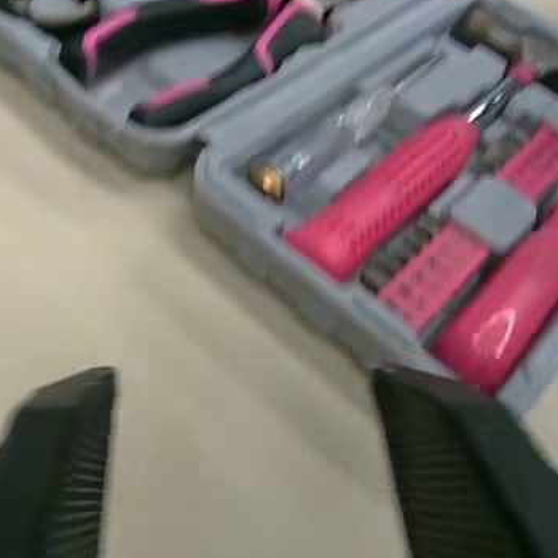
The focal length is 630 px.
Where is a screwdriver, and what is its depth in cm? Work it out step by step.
Location: (428, 161)
Edges: (401, 144), (439, 193)
Apparent span = √((439 - 401)² + (193 - 144)²) = 62 px
True span ≈ 2.2 cm
Distance from the camera = focal length · true span / apparent span = 630 · 2.2 / 62 = 22.4 cm
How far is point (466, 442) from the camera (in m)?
0.071
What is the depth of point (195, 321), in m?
0.185
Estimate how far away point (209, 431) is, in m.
0.166
